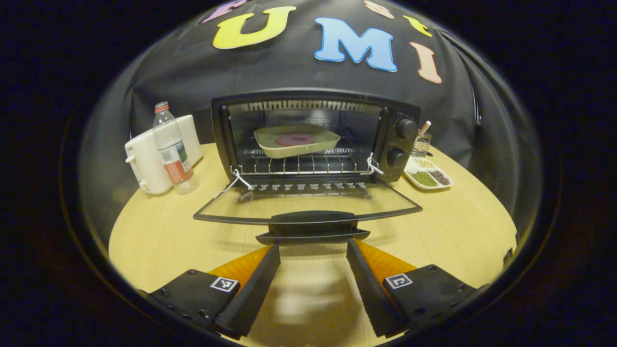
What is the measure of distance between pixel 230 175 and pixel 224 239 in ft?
0.46

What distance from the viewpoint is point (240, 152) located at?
26.8cm

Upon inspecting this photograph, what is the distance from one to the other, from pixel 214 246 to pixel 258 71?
23.17 inches

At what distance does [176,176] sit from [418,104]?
0.94 m

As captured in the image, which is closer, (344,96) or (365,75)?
(344,96)

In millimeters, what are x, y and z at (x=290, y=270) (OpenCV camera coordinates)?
(-22, 132, 159)

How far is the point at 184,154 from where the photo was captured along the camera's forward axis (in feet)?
0.86

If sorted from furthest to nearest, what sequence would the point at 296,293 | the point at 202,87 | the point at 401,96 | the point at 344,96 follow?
the point at 401,96, the point at 202,87, the point at 344,96, the point at 296,293

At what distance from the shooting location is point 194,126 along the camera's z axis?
0.37 meters

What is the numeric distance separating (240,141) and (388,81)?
0.62 metres

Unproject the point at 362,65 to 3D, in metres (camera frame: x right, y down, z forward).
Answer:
(0.209, -0.486, 0.414)

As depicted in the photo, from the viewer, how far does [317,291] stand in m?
0.13

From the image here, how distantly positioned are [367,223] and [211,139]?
64.5 centimetres

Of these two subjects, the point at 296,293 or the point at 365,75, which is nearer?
the point at 296,293

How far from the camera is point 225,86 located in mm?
414

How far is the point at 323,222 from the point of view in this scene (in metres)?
0.14

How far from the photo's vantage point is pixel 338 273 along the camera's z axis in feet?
0.50

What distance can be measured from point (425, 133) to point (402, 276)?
0.54m

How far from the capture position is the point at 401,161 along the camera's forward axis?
10.08 inches

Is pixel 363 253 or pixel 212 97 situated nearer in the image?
pixel 363 253

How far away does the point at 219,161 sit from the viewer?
0.43 meters

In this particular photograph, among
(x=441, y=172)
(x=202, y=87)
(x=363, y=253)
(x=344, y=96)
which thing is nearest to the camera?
(x=363, y=253)

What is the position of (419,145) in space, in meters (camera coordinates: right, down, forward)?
(0.394, -0.126, 0.433)
